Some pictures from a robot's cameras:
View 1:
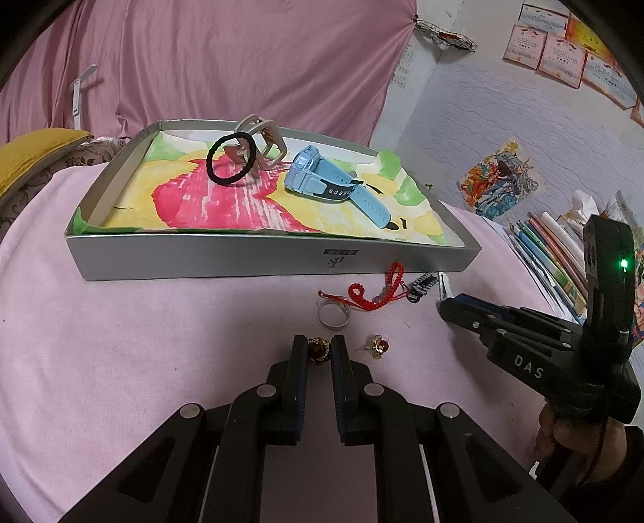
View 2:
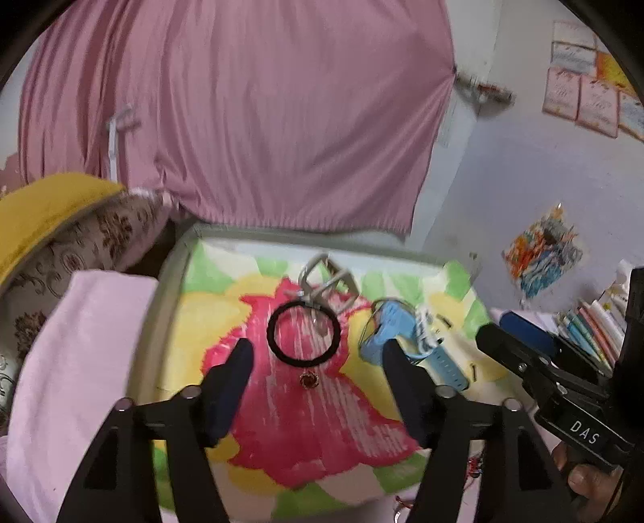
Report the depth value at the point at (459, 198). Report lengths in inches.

44.0

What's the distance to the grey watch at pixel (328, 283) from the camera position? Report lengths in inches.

7.2

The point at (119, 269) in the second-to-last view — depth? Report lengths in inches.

4.1

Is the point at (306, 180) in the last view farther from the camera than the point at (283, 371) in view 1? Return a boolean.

true

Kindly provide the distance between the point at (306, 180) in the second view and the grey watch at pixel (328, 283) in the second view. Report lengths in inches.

39.6

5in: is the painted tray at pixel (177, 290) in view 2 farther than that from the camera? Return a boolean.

true

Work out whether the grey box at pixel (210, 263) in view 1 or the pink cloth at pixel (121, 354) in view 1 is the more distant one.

grey box

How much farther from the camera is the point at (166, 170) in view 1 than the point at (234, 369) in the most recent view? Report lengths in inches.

4.3

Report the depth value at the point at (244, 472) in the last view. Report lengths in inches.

3.9

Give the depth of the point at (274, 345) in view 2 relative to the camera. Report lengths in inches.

7.1

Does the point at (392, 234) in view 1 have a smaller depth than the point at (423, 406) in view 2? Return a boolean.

false

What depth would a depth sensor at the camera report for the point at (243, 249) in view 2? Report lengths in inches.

10.4

